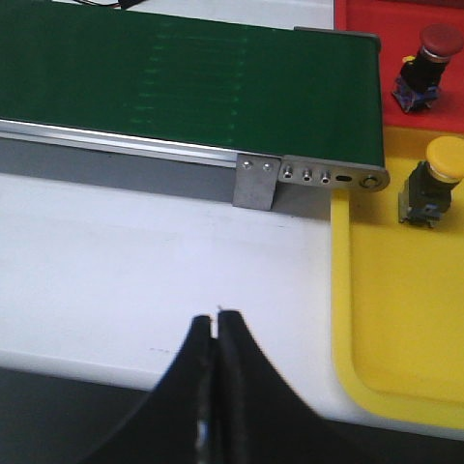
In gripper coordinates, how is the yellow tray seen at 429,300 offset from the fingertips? Right 6.3 inches; down 4.5 inches; forward 8.8 inches.
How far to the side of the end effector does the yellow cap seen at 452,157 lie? Right 6.6 inches.
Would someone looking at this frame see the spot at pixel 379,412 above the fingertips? No.
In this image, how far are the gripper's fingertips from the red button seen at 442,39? 16.0 inches.
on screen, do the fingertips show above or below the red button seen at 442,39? Below.
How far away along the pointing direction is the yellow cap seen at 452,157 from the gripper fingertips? 9.6 inches.
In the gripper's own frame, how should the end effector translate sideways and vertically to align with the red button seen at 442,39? Right 7.6 inches; up 2.8 inches.
